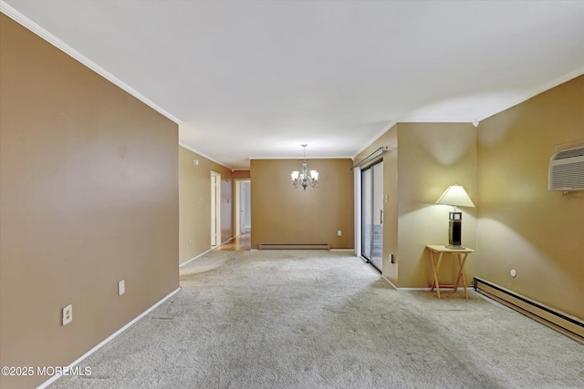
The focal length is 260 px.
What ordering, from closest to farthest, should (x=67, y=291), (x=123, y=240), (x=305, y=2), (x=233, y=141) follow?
(x=305, y=2) < (x=67, y=291) < (x=123, y=240) < (x=233, y=141)

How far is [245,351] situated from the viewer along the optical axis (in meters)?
2.15

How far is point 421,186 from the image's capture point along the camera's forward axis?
142 inches

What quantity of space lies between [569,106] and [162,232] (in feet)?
14.6

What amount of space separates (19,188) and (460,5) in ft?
9.22

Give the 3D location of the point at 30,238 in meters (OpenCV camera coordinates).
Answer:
(-1.64, 0.28, 1.62)

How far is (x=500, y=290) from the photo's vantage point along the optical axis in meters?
3.11

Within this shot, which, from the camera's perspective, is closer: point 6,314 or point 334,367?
point 6,314

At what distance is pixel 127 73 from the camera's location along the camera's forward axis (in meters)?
2.26

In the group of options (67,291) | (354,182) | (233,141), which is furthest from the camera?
(354,182)

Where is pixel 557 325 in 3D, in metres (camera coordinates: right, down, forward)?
(2.53, 1.25, 2.46)

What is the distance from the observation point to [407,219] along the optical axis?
3600mm

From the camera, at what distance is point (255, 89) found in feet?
8.43

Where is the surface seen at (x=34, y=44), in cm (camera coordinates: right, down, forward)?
(-166, -97, 166)

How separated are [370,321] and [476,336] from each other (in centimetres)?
93

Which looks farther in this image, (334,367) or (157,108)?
(157,108)

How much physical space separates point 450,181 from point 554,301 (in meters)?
1.67

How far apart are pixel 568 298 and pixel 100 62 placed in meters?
4.58

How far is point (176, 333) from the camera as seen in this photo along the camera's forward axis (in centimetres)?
243

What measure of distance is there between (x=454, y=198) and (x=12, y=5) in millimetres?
4244

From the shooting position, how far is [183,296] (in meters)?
3.37

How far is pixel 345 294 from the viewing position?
136 inches

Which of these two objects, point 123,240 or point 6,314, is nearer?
point 6,314
